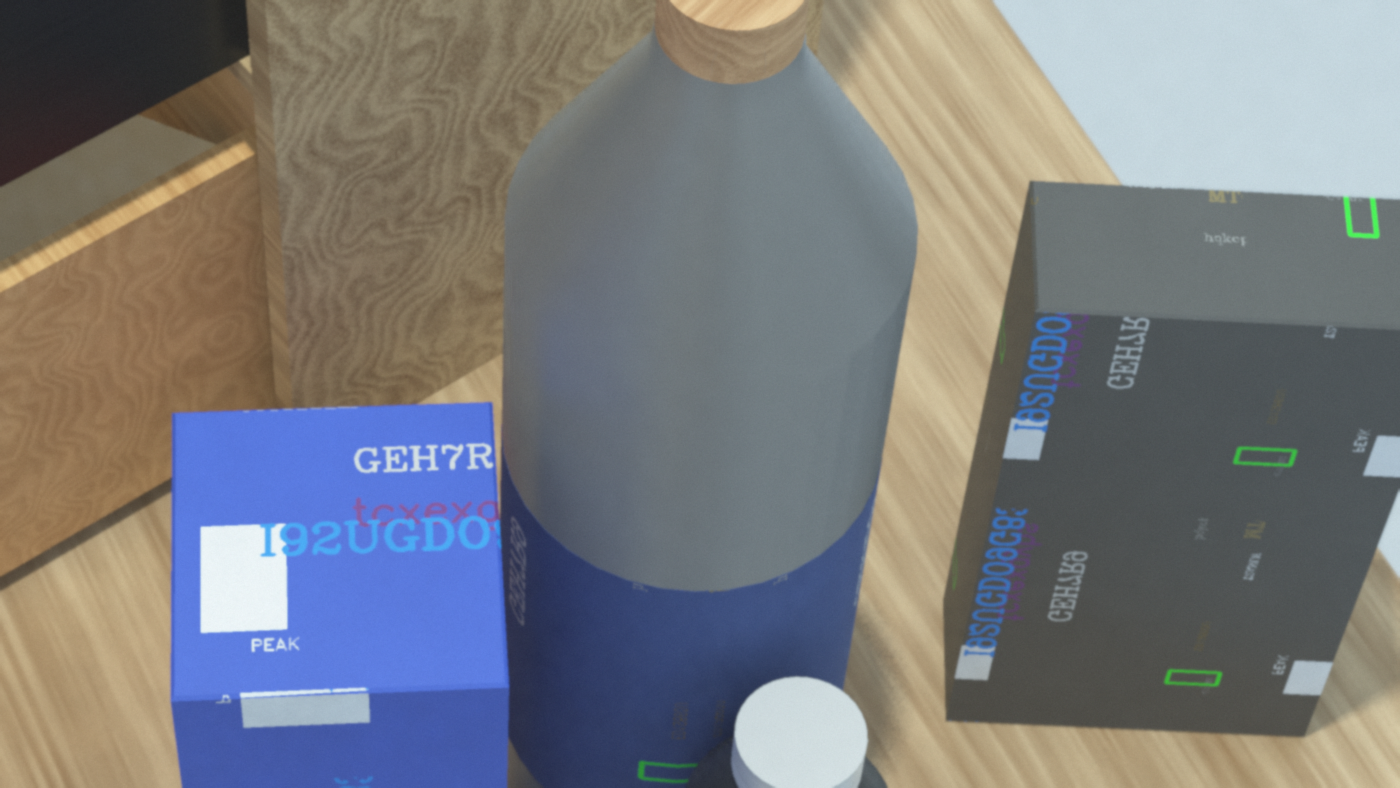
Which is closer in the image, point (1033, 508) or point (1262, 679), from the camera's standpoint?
point (1033, 508)

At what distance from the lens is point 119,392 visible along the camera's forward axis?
933 mm

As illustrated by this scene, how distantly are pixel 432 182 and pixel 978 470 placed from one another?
16.2 cm

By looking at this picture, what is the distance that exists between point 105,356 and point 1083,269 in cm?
26.3

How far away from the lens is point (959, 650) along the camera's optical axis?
930mm

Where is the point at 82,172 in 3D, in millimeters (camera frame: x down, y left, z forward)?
(-63, 175, 1006)

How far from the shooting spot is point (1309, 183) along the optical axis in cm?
206.9

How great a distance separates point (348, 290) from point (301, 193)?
2.05 inches

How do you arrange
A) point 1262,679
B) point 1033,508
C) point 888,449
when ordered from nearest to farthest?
point 1033,508 < point 1262,679 < point 888,449

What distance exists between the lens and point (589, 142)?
0.726m

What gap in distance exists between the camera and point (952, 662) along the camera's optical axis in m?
0.946

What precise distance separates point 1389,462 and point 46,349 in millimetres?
334

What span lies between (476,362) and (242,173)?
0.133 m

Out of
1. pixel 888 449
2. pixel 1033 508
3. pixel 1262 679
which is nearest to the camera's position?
pixel 1033 508

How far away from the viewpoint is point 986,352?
1.030m

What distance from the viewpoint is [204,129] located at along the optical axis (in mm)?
1038

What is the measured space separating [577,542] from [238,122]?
0.265 meters

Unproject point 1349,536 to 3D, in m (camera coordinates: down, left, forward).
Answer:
(0.035, -0.160, 0.879)

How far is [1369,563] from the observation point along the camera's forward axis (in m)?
0.889

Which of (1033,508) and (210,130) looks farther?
(210,130)

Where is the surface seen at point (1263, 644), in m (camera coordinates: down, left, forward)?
(0.065, -0.146, 0.922)

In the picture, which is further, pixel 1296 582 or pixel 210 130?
pixel 210 130

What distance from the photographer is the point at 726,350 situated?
2.385ft
